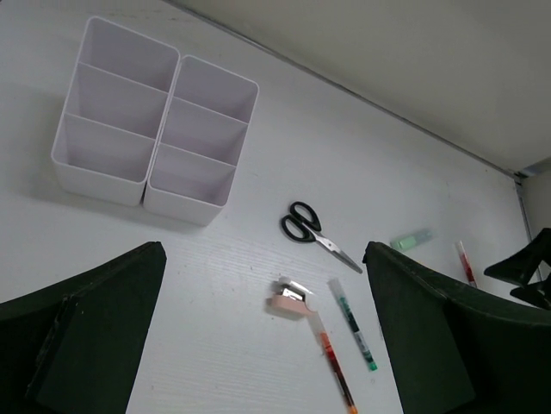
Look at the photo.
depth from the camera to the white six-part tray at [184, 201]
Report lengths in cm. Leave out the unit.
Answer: 39.4
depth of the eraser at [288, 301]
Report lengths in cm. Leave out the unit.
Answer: 44.5
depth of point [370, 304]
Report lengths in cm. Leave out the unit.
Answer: 52.9
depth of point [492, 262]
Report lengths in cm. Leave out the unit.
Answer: 70.5
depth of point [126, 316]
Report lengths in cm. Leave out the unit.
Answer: 11.3
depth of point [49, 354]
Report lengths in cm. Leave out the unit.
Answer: 7.6
